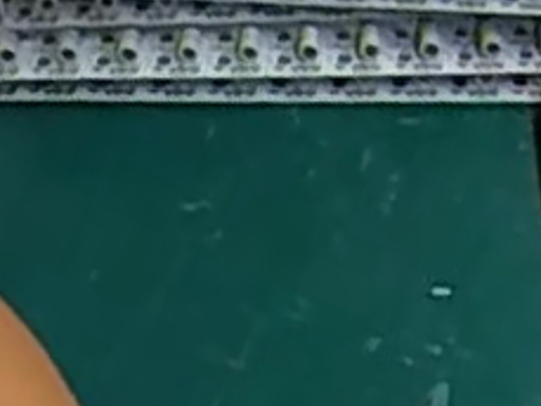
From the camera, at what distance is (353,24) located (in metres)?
0.544

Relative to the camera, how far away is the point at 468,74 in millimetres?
537

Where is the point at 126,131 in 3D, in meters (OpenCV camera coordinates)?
(-0.053, -0.027, 0.530)

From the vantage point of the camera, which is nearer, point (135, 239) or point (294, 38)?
point (135, 239)

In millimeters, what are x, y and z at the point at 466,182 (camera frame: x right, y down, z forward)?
(68, -7, 501)

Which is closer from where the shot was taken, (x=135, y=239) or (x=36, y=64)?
(x=135, y=239)

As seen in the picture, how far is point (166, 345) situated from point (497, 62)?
0.181m

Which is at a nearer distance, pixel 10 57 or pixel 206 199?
pixel 206 199

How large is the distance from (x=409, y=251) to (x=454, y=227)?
0.066 feet

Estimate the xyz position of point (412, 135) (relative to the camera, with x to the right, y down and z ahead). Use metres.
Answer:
(0.052, -0.025, 0.525)

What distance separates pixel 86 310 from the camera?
455 mm

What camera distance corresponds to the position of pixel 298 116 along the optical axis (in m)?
0.534

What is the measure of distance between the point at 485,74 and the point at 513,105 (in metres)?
0.016

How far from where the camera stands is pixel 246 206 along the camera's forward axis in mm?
487

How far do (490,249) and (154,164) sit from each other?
4.86 inches

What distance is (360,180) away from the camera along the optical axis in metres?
0.500

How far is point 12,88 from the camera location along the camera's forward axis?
543mm

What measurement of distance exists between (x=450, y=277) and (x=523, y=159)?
7.5 centimetres

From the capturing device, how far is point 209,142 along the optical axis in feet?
1.712

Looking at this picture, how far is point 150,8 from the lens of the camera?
21.80 inches

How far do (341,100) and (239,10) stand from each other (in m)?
0.053
